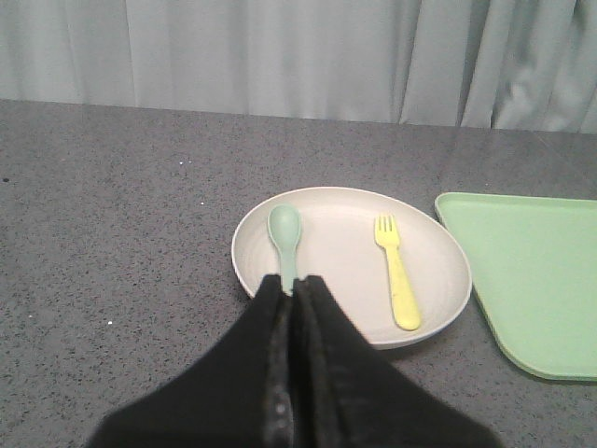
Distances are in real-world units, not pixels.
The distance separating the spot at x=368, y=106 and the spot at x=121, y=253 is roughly 18.9 inches.
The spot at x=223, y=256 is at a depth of 18.2 inches.
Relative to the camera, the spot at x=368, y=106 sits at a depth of 30.3 inches.
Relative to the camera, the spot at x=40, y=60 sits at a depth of 27.9 inches.
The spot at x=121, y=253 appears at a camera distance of 17.8 inches.
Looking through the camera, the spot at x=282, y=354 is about 3.4 inches away.
